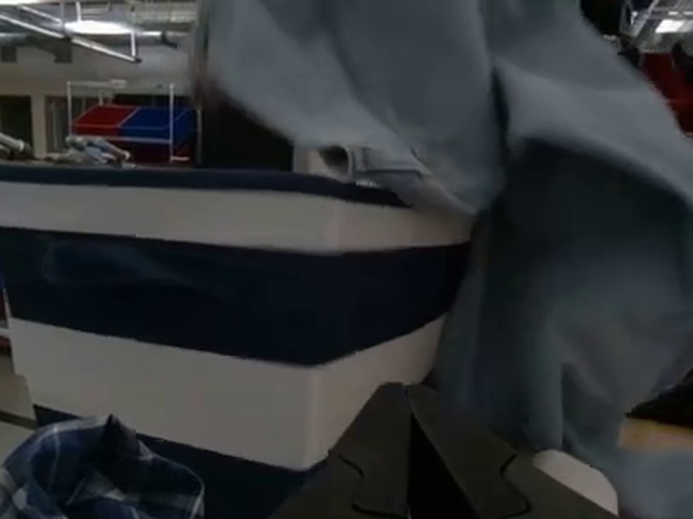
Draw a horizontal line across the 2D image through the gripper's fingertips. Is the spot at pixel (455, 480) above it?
No.
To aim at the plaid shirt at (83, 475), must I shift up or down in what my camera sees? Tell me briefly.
That's a move down.
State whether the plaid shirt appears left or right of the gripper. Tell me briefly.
Easy: left.
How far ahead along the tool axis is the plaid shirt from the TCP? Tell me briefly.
Around 0.06 meters to go.
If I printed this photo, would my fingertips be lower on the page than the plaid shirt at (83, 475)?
No.
